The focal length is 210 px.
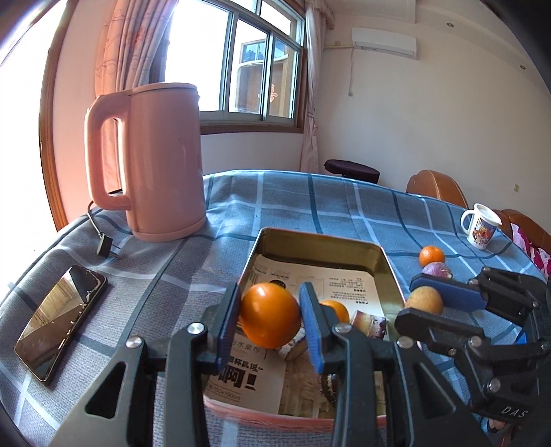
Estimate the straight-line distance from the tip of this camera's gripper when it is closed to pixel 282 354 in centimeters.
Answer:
5.5

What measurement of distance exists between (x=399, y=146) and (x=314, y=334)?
8.581 feet

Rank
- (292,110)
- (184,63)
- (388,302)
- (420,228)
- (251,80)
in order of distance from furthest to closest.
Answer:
1. (292,110)
2. (251,80)
3. (184,63)
4. (420,228)
5. (388,302)

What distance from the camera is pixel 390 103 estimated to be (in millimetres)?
1777

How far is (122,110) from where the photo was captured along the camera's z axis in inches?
7.25

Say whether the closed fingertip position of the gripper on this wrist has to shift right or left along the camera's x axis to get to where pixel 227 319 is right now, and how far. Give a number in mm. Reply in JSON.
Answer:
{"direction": "left", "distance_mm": 18}

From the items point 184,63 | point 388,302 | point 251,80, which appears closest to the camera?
point 388,302

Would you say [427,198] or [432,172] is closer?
[427,198]

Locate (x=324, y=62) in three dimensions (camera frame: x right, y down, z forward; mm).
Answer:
(688, -2180, 1907)

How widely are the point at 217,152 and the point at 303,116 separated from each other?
1.401 metres

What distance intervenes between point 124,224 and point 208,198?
0.565 feet

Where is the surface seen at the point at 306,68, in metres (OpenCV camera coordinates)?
(0.417, -1.877, 1.783)

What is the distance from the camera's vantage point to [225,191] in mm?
406

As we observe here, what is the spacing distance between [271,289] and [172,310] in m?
0.123

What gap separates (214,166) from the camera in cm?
129.8

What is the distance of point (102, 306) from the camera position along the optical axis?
16.5cm

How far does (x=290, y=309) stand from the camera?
10.6 cm

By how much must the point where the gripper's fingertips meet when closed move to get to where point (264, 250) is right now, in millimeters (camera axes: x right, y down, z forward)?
(-5, -16, 135)

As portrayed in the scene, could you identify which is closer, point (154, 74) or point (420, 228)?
point (420, 228)

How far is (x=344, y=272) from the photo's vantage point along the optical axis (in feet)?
0.829

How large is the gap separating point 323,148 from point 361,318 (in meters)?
2.631

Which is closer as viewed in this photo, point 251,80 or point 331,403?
point 331,403

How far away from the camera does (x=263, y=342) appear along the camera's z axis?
10.6 cm

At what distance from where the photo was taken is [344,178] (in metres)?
0.442

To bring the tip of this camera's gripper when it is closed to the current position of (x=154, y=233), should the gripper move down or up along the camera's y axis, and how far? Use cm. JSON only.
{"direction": "up", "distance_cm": 3.7}

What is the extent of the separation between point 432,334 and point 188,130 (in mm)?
340

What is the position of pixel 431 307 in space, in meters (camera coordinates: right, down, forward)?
(0.089, 0.040, 0.085)
